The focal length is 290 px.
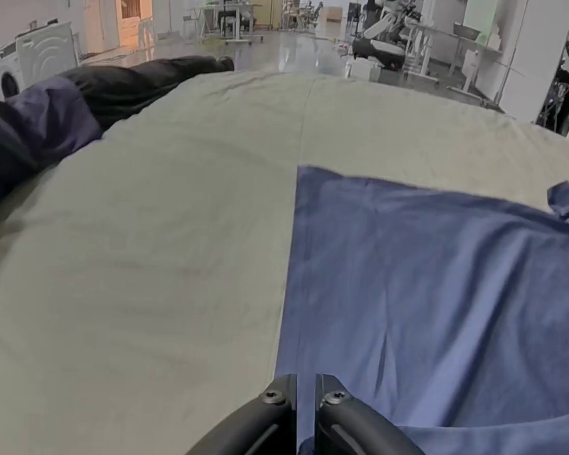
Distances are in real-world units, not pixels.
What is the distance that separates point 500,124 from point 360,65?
2.496 meters

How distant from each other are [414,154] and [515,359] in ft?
1.228

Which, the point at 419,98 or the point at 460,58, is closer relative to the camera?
the point at 419,98

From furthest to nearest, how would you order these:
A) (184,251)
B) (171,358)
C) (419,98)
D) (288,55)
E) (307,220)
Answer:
(288,55) > (419,98) > (307,220) > (184,251) > (171,358)

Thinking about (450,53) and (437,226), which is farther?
(450,53)

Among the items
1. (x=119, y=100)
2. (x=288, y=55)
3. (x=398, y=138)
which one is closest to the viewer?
(x=398, y=138)

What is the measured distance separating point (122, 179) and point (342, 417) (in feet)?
1.397

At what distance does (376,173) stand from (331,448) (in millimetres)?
389

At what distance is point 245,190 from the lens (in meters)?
0.365

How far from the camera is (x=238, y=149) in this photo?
44.9 centimetres

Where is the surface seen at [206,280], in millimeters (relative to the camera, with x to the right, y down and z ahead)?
(-73, 48, 261)

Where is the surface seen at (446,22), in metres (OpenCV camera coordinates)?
(2.679, -3.623, 3.702)

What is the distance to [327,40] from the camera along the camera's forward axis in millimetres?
5073

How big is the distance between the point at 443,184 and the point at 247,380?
386 millimetres

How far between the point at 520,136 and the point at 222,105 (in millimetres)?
842

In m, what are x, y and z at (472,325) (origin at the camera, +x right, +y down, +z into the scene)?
(0.178, 0.091, 0.227)

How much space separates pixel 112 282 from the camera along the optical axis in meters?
0.254

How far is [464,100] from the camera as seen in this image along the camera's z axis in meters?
2.814

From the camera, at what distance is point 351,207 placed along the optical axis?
34.5cm

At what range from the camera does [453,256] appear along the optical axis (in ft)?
0.957

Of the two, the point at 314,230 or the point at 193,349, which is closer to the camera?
the point at 193,349

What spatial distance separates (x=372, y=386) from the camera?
19.1 centimetres

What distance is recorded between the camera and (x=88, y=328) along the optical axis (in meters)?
0.215
